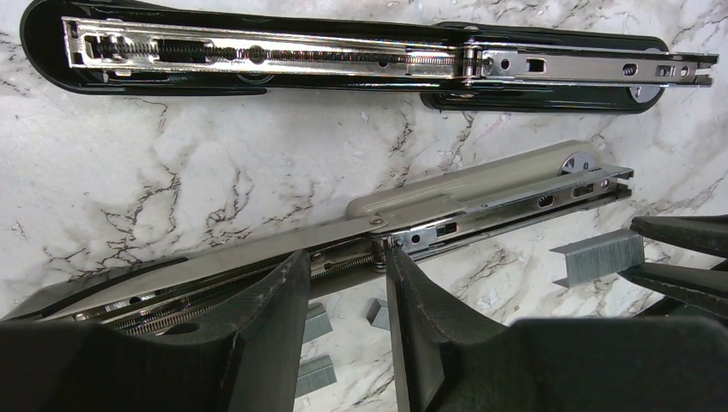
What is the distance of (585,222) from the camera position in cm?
23.7

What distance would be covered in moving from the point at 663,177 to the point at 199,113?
28.7cm

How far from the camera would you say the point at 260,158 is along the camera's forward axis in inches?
6.13

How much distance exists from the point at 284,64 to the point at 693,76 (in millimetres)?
204

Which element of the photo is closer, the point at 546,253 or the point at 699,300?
the point at 699,300

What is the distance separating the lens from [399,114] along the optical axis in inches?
6.74

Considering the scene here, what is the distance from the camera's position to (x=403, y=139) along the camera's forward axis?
0.576 ft

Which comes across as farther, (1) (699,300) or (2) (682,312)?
(2) (682,312)

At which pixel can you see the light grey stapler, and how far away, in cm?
[464, 184], 18.2 cm

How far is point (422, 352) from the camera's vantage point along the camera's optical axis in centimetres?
6.6

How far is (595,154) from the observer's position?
0.680ft

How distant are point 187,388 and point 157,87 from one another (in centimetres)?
10.1

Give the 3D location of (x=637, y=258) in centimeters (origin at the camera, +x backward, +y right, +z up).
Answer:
(-13.5, 9.9, -1.8)

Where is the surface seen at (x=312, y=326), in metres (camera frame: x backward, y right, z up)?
(-0.181, -0.027, -0.057)

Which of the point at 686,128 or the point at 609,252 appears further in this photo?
the point at 686,128

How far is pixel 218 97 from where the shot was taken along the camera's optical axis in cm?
14.3

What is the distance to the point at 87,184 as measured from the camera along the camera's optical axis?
13.7cm

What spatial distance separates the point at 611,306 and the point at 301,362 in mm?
231
